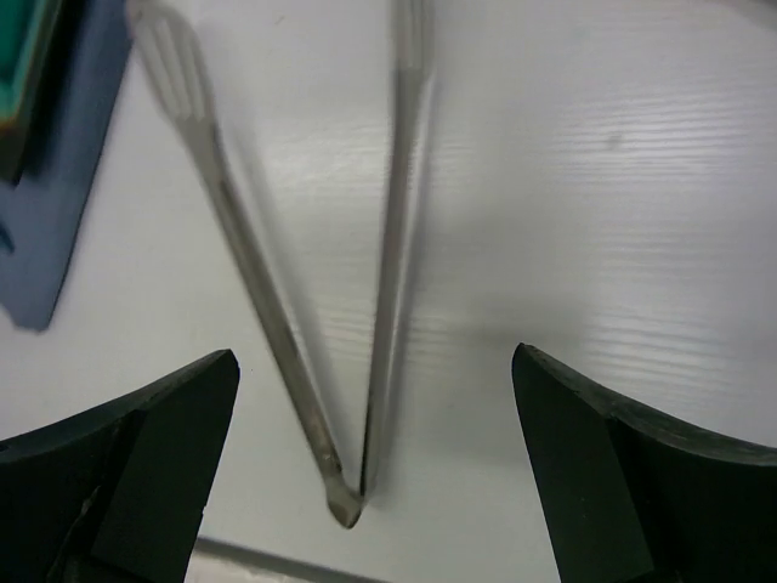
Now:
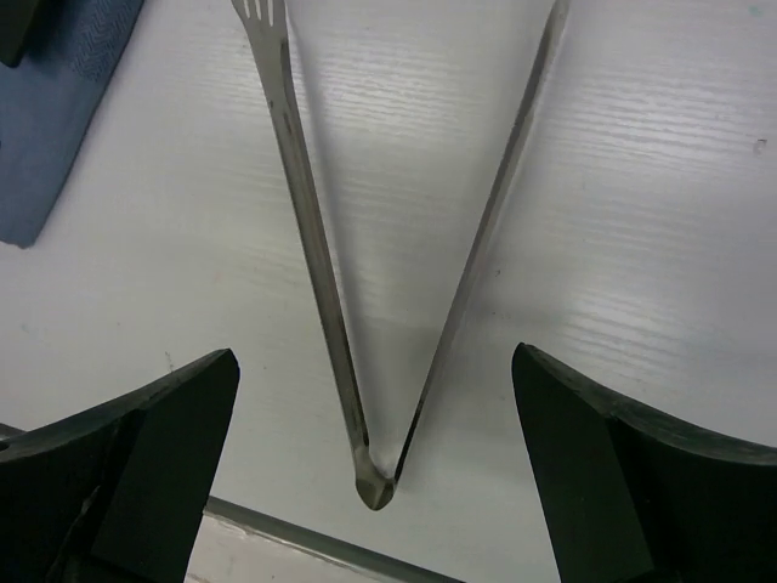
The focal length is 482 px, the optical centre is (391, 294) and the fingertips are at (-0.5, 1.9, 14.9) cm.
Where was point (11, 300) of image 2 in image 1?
[34, 378]
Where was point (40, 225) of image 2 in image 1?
[51, 309]
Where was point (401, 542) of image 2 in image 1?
[378, 560]
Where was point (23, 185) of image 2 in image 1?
[34, 278]
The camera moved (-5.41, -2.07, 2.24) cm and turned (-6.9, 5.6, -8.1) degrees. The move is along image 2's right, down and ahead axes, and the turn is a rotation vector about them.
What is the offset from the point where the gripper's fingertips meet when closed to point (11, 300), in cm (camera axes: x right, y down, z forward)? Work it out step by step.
Same point in image 1: (34, 378)
Lens distortion: small
With the camera's turn undone = (34, 378) rotated by (6.9, -5.6, 8.1) degrees = (-47, 266)
Shift in x = -47 - 11 = -58 px
Pixels from centre = -47 - 391 = -438 px
Depth = (focal length · move right - pixels from centre · move ahead) / shift = (482 · (-5.41) - (-438) · 2.24) / (-58) = (-2607.62 - (-981.12)) / (-58) = -1626.5 / (-58) = 28.0 cm
Right of the camera ≈ -22.4 cm
Down from the camera ≈ 0.3 cm
From the fingertips = (right, down, depth) - fingertips = (-22.4, 0.3, 28.0) - (-0.5, 1.9, 14.9) = (-21.9, -1.6, 13.1) cm
Is that point where the fingertips would close? no
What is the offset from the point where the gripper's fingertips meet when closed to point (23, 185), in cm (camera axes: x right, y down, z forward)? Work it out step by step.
Same point in image 1: (34, 278)
Lens distortion: small
With the camera's turn undone = (34, 278) rotated by (6.9, -5.6, 8.1) degrees = (-42, 156)
Shift in x = -42 - 23 = -65 px
Pixels from centre = -42 - 391 = -433 px
Depth = (focal length · move right - pixels from centre · move ahead) / shift = (482 · (-5.41) - (-433) · 2.24) / (-65) = (-2607.62 - (-969.92)) / (-65) = -1637.7 / (-65) = 25.2 cm
Right of the camera ≈ -19.5 cm
Down from the camera ≈ -5.8 cm
From the fingertips = (right, down, depth) - fingertips = (-19.5, -5.8, 25.2) - (-0.5, 1.9, 14.9) = (-19.0, -7.7, 10.3) cm
Is that point where the fingertips would close? no
